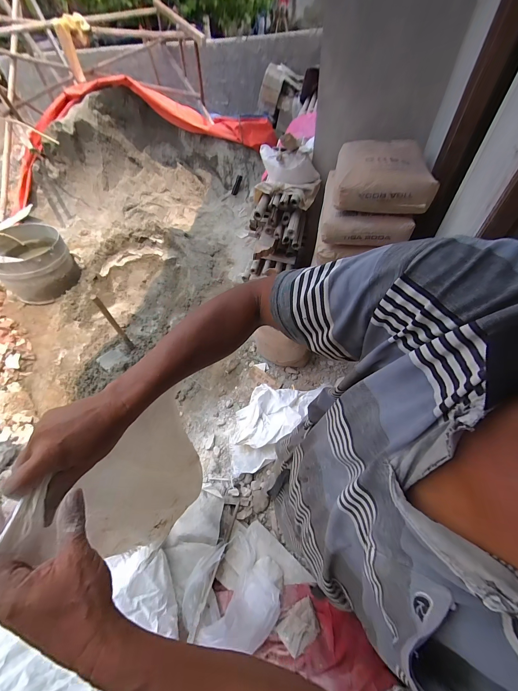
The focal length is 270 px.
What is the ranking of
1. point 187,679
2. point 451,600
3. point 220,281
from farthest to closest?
point 220,281, point 187,679, point 451,600

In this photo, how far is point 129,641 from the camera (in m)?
0.230

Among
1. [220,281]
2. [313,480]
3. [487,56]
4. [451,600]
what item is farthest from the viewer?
[220,281]

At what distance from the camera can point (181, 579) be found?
0.985 meters

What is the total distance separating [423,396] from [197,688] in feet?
1.031

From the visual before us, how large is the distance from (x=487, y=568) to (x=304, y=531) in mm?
299

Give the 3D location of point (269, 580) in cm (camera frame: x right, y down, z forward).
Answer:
(3.7, 85.7, 96.9)

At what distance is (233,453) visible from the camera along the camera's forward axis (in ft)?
4.463

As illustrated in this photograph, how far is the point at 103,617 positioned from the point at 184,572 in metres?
0.986

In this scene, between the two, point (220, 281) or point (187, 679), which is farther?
point (220, 281)

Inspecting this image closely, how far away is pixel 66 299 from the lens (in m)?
2.241

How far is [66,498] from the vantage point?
26.3cm

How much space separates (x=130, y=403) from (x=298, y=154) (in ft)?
5.669

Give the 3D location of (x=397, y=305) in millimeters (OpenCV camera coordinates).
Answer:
(129, -37, 248)

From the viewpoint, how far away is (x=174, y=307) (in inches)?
85.24

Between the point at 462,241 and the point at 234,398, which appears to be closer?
the point at 462,241

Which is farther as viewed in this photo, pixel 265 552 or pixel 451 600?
pixel 265 552

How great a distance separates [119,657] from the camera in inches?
8.61

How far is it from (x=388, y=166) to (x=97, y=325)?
2.162 meters

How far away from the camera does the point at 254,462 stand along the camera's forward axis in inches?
50.91

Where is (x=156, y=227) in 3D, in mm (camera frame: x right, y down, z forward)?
(-931, -1075, 2420)

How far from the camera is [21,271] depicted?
202.3cm

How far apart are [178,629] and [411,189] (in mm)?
1695
